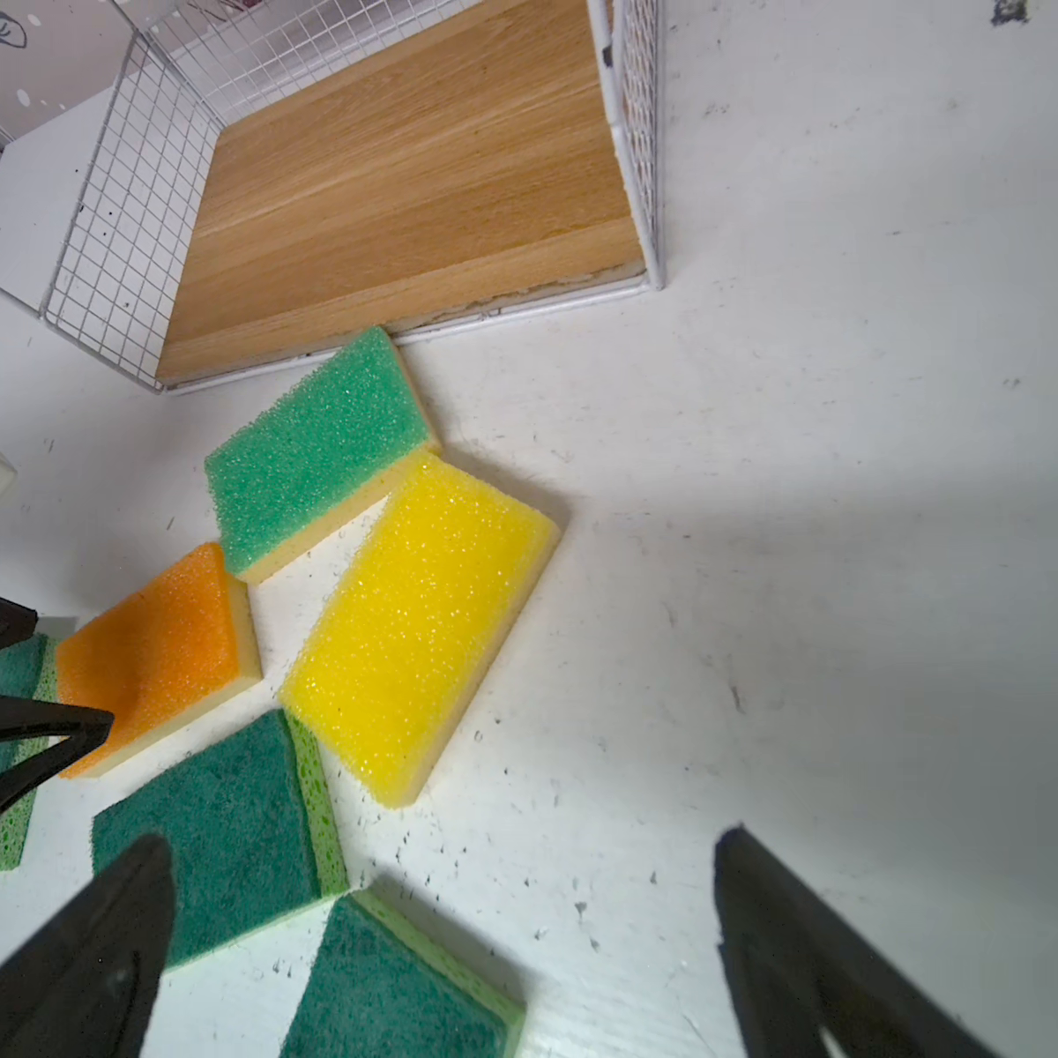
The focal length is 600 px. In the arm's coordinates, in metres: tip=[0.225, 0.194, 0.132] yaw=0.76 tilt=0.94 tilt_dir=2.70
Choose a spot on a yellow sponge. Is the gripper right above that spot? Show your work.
Yellow sponge: at (429, 597)
Going straight down, the gripper lands at: (602, 817)
Offset right in the picture ~ -0.053 m
Offset up in the picture ~ 0.072 m
Picture right, in the arm's axes = (cos(yaw), sin(yaw)) = (cos(0.76), sin(0.76)) = (0.725, 0.689)
Picture up, in the arm's axes = (-sin(yaw), cos(yaw)) = (-0.689, 0.725)
Move = offset right * picture right + offset up * picture up = -0.053 * (0.725, 0.689) + 0.072 * (-0.689, 0.725) = (-0.088, 0.016) m
New position = tip + move = (0.225, 0.194) + (-0.088, 0.016) = (0.137, 0.210) m
Length of the move = sqrt((-0.088)**2 + 0.016**2) = 0.089 m
Lined up (within 0.02 m)? 0.089 >= 0.02, so no
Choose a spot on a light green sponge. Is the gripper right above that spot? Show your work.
Light green sponge: at (324, 453)
Going straight down, the gripper lands at: (602, 817)
Offset right in the picture ~ -0.110 m
Offset up in the picture ~ 0.144 m
Picture right, in the arm's axes = (cos(yaw), sin(yaw)) = (cos(0.76), sin(0.76)) = (0.725, 0.689)
Picture up, in the arm's axes = (-sin(yaw), cos(yaw)) = (-0.689, 0.725)
Move = offset right * picture right + offset up * picture up = -0.110 * (0.725, 0.689) + 0.144 * (-0.689, 0.725) = (-0.179, 0.029) m
New position = tip + move = (0.225, 0.194) + (-0.179, 0.029) = (0.046, 0.223) m
Length of the move = sqrt((-0.179)**2 + 0.029**2) = 0.181 m
Lined up (within 0.02 m)? 0.181 >= 0.02, so no
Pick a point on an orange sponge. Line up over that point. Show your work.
Orange sponge: at (165, 655)
Going straight down, the gripper lands at: (602, 817)
Offset right in the picture ~ -0.196 m
Offset up in the picture ~ 0.064 m
Picture right, in the arm's axes = (cos(yaw), sin(yaw)) = (cos(0.76), sin(0.76)) = (0.725, 0.689)
Picture up, in the arm's axes = (-sin(yaw), cos(yaw)) = (-0.689, 0.725)
Move = offset right * picture right + offset up * picture up = -0.196 * (0.725, 0.689) + 0.064 * (-0.689, 0.725) = (-0.186, -0.089) m
New position = tip + move = (0.225, 0.194) + (-0.186, -0.089) = (0.039, 0.105) m
Length of the move = sqrt((-0.186)**2 + (-0.089)**2) = 0.206 m
Lined up before moving (within 0.02 m)? 0.206 >= 0.02, so no
